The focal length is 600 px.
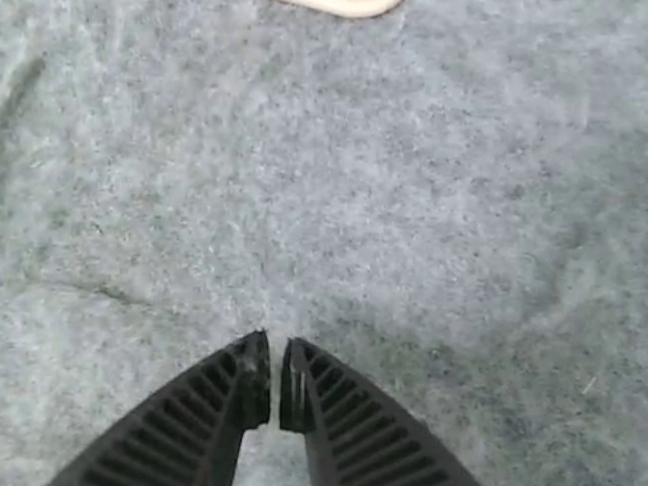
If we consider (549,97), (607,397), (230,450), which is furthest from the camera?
(549,97)

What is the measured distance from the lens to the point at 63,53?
0.612 ft

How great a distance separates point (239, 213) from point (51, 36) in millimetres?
87

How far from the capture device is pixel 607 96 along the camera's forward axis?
17.7 centimetres

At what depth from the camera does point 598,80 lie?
0.179 meters

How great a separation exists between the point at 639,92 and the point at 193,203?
0.131 meters

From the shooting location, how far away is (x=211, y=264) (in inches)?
6.50

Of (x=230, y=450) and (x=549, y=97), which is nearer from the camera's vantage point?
(x=230, y=450)

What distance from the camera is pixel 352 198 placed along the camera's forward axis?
0.561 feet

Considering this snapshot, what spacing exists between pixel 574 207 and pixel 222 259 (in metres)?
0.097

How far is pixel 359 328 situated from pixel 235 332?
0.033m

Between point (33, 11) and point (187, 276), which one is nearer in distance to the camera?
point (187, 276)

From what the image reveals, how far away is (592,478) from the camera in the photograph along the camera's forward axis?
145 mm

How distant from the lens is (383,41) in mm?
185

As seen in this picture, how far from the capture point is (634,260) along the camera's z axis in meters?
0.163

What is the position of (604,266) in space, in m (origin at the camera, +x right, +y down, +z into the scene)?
(0.073, 0.006, 0.163)

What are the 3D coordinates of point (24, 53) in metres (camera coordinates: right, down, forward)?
(-0.094, -0.059, 0.187)

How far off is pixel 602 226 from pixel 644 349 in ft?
0.110

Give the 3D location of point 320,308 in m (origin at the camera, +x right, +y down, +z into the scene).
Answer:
(-0.001, 0.018, 0.161)

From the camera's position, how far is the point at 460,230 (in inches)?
6.58

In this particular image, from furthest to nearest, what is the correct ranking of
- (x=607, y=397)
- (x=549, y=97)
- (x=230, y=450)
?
(x=549, y=97)
(x=607, y=397)
(x=230, y=450)

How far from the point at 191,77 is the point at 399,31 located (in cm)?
6.5
